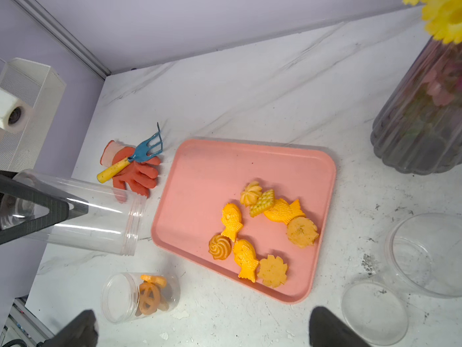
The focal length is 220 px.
how much to nudge the hand left or right for the flower vase at [443, 113]
(A) left by 22.1 centimeters (B) right by 22.1 centimeters
Answer: (B)
How far forward, along the gripper's axis, is the flower vase at [443, 113] from the tips of the jaws?
(A) 32.9 centimeters (B) 15.2 centimeters
Answer: (B)
